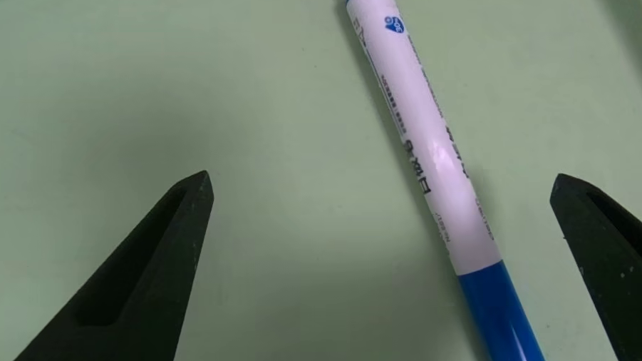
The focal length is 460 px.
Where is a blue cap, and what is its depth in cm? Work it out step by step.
Pixel: (503, 326)
Endpoints: (482, 336), (527, 319)
Span in pixels = sqrt((527 - 482)^2 + (336 - 319)^2) = 48 px
Physical span ≈ 1.5 cm
Depth = focal length * physical span / span in pixels = 460 * 1.5 / 48 = 14.4 cm
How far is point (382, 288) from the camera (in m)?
0.158
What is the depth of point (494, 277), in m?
0.143
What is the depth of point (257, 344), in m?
0.158
